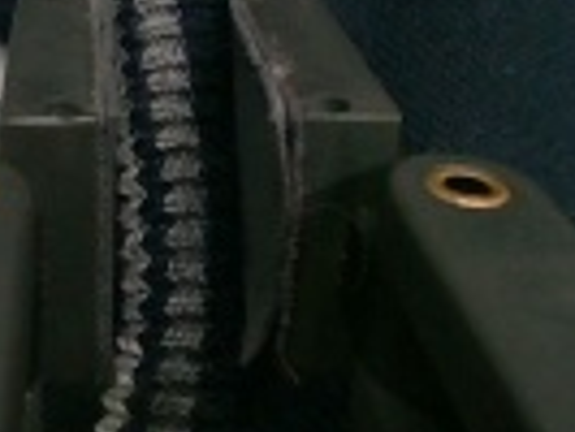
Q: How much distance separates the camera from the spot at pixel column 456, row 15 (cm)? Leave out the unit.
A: 13.0
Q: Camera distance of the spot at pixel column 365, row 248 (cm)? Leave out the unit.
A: 8.9
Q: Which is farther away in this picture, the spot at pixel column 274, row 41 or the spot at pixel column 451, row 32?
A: spot at pixel column 451, row 32
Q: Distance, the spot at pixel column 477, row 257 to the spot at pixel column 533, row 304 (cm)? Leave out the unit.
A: 0.6
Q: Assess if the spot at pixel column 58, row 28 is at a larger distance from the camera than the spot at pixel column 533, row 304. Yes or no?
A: Yes.
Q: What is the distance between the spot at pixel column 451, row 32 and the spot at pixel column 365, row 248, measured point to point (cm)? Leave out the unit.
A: 5.1
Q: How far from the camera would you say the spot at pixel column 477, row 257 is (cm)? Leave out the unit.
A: 7.5
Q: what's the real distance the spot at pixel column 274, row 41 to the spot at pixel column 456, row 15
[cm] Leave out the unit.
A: 4.1
